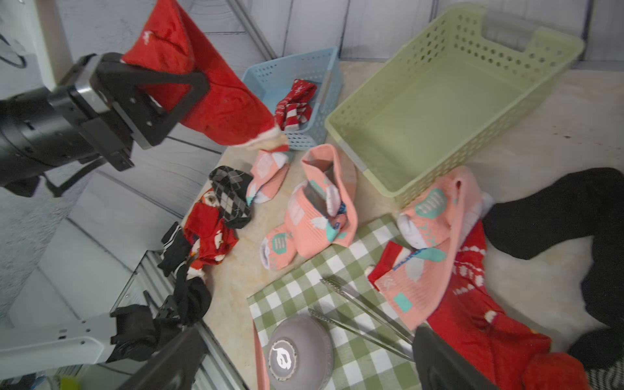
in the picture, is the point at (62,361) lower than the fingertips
Yes.
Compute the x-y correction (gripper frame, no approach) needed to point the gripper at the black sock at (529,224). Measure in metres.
The in-plane displacement from the gripper axis to the black sock at (529,224) amounts to 0.292 m right and 0.059 m down.
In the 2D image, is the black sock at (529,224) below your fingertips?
No.
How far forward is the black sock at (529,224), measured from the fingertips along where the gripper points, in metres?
Along where the gripper points, the separation between its tips and the black sock at (529,224) is 0.190 m.
